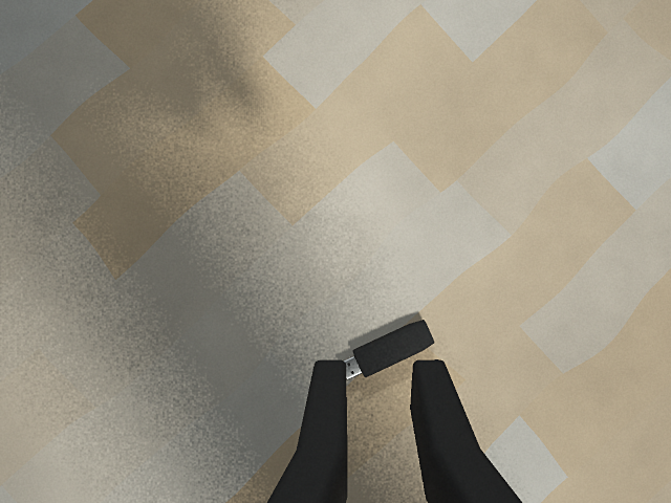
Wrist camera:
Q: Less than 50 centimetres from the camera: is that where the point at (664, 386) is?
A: yes
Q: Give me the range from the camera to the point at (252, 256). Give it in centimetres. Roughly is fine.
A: From the viewpoint of this photo, the point at (252, 256) is 22 centimetres away.
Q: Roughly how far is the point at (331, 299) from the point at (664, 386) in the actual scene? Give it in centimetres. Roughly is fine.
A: Going straight from the point at (331, 299) to the point at (664, 386) covers 15 centimetres.
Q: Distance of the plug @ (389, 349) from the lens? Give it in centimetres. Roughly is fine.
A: The plug @ (389, 349) has a depth from the camera of 22 centimetres.
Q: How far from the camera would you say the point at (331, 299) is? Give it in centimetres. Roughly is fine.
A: The estimated depth of the point at (331, 299) from the camera is 22 centimetres.
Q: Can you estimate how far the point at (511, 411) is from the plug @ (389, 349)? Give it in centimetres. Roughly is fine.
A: The direct distance between the plug @ (389, 349) and the point at (511, 411) works out to 6 centimetres.
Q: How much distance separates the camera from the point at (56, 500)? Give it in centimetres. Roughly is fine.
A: Relative to the camera, the point at (56, 500) sits at a depth of 21 centimetres.
